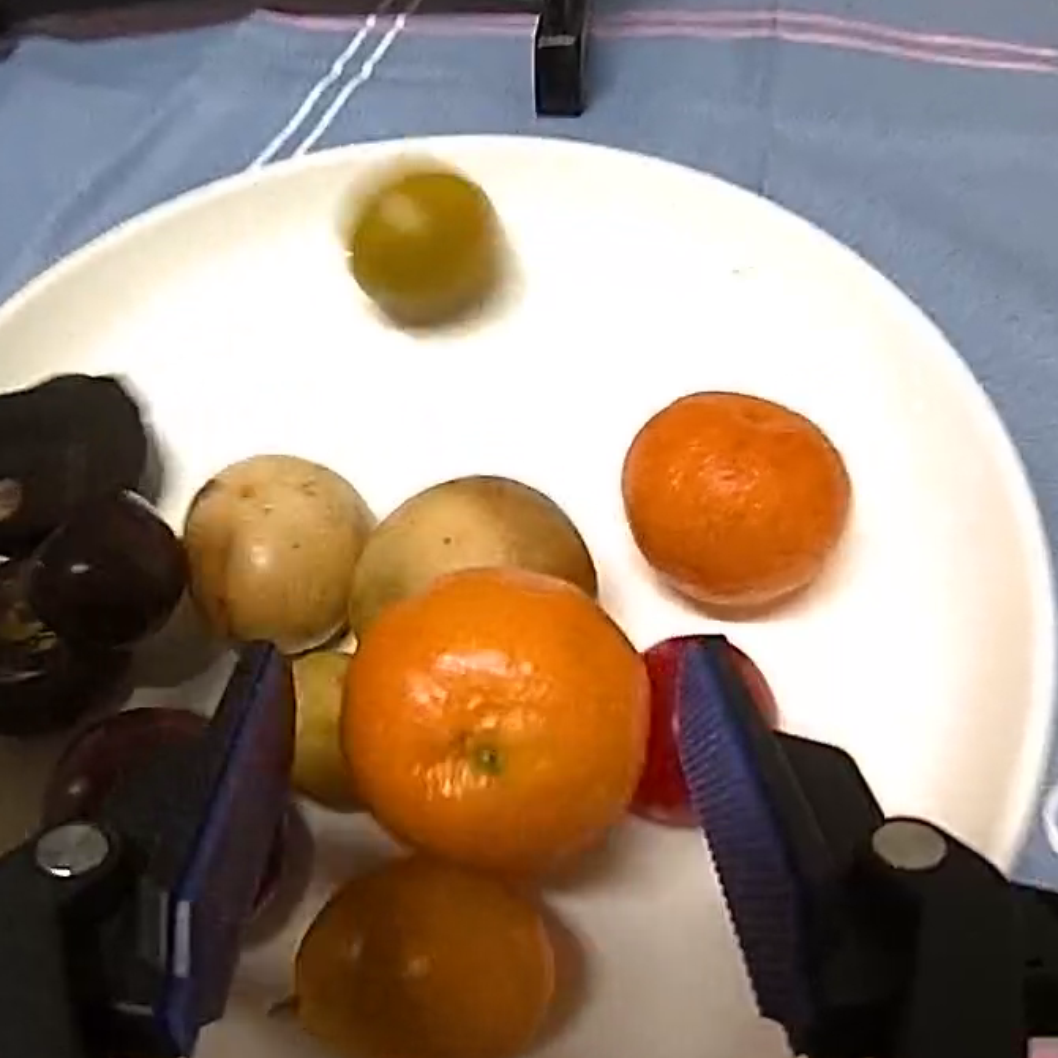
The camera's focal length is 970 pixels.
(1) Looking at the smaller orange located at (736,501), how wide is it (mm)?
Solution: Around 44 mm across.
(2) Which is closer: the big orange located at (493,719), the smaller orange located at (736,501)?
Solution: The big orange is nearer.
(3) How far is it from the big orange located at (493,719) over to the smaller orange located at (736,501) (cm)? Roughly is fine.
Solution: Best guess: 7 cm.
